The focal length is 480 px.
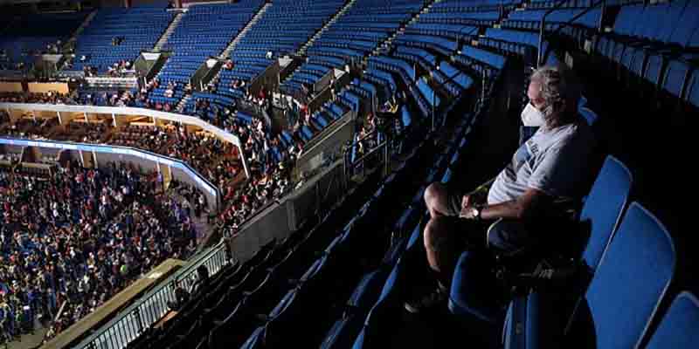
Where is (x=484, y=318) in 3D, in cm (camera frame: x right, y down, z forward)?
(44, 47, 156)

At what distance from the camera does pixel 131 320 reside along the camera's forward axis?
433cm

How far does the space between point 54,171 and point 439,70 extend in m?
16.0

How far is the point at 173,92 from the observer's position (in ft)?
58.0

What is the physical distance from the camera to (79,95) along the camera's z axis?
771 inches

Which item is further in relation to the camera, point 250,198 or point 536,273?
point 250,198

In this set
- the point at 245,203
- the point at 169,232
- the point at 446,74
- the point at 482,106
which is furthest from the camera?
the point at 169,232

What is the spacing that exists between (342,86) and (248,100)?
3759 mm

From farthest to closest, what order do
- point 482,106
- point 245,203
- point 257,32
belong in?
point 257,32 → point 245,203 → point 482,106

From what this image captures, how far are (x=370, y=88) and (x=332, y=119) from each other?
1.01 metres

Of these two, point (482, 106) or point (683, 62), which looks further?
point (482, 106)

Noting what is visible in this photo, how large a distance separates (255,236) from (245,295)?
3159 millimetres

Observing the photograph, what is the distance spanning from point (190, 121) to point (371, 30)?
259 inches

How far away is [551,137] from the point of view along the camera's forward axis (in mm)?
1674

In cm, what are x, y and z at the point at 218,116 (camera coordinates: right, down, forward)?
(-394, -174, 1433)

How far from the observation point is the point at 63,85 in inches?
815

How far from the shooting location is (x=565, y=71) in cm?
169

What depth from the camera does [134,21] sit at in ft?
73.8

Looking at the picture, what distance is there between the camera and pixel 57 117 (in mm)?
20250

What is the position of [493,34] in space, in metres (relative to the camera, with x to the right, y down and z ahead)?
(2.55, -2.49, 8.49)

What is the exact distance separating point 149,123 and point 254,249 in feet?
50.4

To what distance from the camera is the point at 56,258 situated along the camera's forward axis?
1061 cm

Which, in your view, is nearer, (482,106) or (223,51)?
(482,106)
